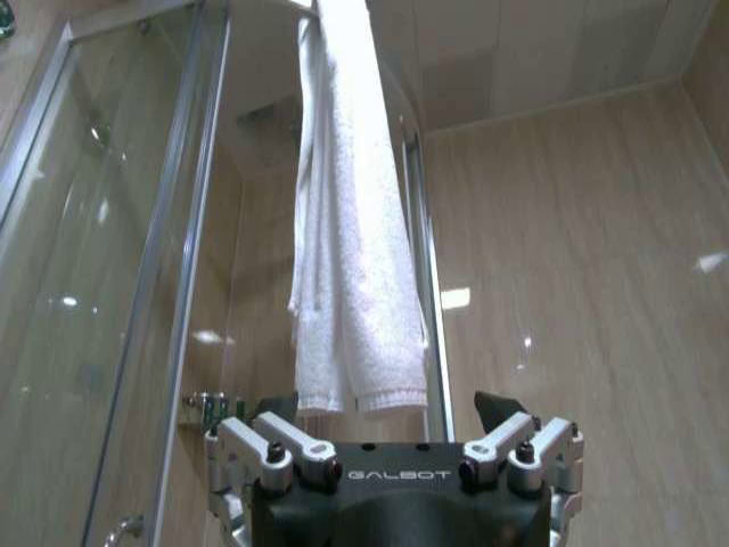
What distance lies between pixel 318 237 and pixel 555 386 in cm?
93.8

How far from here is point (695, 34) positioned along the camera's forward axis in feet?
4.489

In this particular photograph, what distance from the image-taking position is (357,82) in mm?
675

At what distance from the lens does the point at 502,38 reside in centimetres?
133.6

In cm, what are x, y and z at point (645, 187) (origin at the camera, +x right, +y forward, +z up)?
(101.8, 135.1, 25.2)

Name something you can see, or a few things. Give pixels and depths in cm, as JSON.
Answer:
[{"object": "hanging towel", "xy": [347, 262], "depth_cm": 53.3}]

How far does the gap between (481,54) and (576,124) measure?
1.552ft

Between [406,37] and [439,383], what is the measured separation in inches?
36.46

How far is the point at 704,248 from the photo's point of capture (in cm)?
123.6

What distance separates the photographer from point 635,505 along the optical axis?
103.5cm

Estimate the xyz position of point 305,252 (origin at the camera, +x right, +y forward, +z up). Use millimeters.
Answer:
(-103, 623, 34)

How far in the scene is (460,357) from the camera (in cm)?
127.5

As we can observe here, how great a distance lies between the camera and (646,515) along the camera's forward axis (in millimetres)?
1022

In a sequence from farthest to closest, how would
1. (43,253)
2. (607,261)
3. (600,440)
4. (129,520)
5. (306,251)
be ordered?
(607,261) → (600,440) → (43,253) → (306,251) → (129,520)

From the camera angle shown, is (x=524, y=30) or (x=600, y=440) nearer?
(x=600, y=440)

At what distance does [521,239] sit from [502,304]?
0.212 meters

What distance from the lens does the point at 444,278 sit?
1382 mm

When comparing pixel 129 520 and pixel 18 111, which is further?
pixel 18 111
